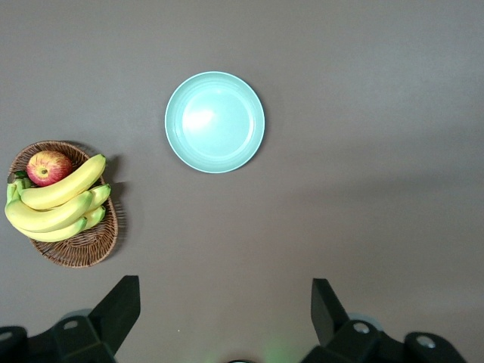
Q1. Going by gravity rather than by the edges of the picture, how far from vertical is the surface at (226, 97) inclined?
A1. about 87 degrees

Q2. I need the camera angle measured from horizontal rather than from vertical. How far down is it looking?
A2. about 79 degrees

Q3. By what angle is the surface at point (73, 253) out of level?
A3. about 30 degrees

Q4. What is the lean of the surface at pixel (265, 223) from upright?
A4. about 90 degrees

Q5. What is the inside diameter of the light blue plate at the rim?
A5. about 18.5 cm

